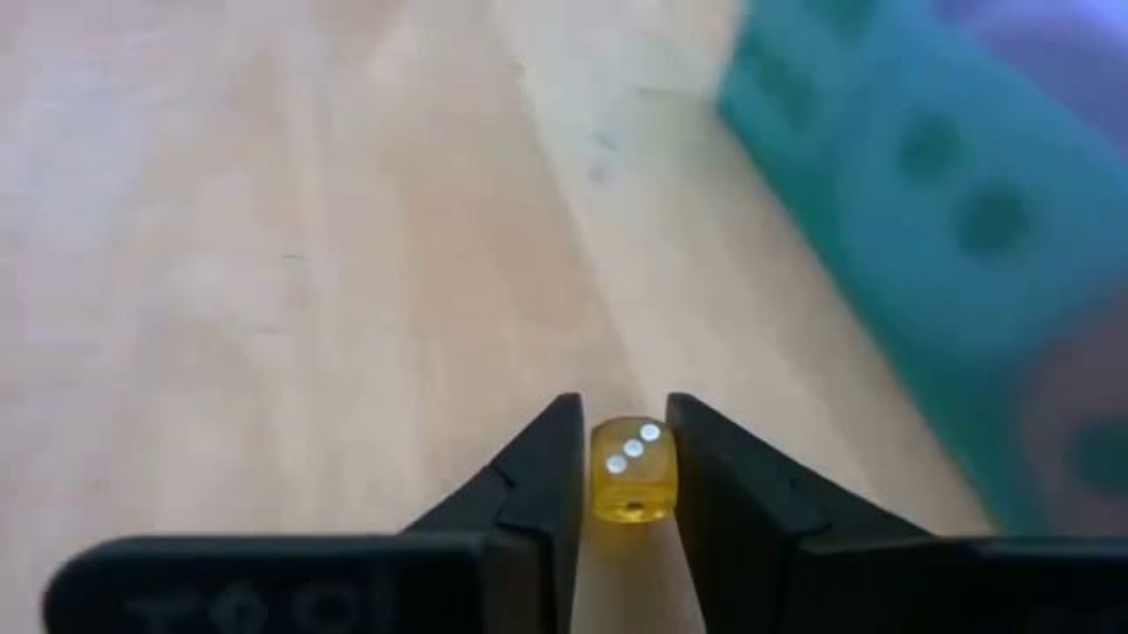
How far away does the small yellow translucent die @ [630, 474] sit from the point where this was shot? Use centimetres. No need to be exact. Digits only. 9
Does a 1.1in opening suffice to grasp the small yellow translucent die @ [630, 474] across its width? Yes
